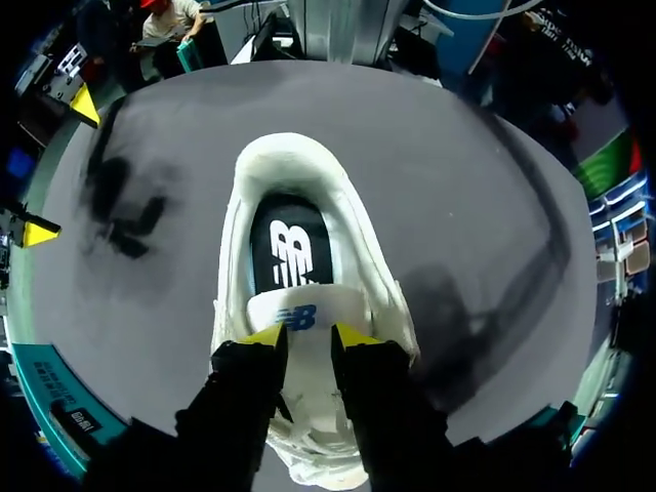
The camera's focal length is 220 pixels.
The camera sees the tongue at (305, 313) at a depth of 4.5 inches.
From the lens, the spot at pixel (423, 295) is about 7.5 inches away.
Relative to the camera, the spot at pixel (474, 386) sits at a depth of 6.6 inches.
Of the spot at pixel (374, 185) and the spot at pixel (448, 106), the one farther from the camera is the spot at pixel (448, 106).
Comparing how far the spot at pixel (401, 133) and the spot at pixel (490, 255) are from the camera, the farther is the spot at pixel (401, 133).
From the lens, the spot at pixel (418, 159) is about 8.9 inches away.
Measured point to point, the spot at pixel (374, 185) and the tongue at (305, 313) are 6.1 inches apart.
